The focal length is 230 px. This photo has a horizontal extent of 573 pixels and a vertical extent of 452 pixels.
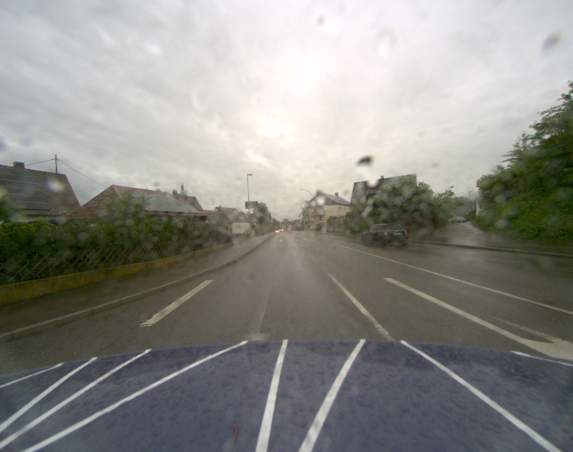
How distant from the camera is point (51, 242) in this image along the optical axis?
18.7 feet

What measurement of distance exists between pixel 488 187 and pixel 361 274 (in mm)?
26678

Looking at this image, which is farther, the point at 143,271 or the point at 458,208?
the point at 458,208

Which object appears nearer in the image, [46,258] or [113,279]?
[46,258]

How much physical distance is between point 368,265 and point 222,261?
245 inches

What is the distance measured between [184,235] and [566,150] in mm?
20629

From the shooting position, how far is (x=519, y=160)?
1521 centimetres

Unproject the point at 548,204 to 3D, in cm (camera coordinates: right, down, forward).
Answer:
(1528, -124, 1333)

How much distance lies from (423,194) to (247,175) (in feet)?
62.0

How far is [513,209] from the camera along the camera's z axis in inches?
602

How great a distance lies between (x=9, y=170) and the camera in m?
21.7

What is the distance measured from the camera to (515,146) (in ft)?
58.0

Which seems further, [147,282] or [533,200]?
[533,200]

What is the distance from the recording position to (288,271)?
315 inches

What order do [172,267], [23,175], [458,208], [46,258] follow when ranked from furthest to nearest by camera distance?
1. [458,208]
2. [23,175]
3. [172,267]
4. [46,258]

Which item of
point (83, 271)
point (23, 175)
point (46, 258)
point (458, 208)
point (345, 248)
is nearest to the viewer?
point (46, 258)

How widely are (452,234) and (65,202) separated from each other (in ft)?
120

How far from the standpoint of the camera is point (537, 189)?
17030 mm

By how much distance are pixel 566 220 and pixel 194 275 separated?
1705 cm

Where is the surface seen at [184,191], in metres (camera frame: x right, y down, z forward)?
(-19.80, -6.71, 44.37)

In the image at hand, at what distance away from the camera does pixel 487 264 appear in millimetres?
8183

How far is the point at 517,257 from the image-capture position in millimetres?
9051

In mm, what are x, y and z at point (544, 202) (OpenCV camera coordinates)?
(15888, -1429, 14107)
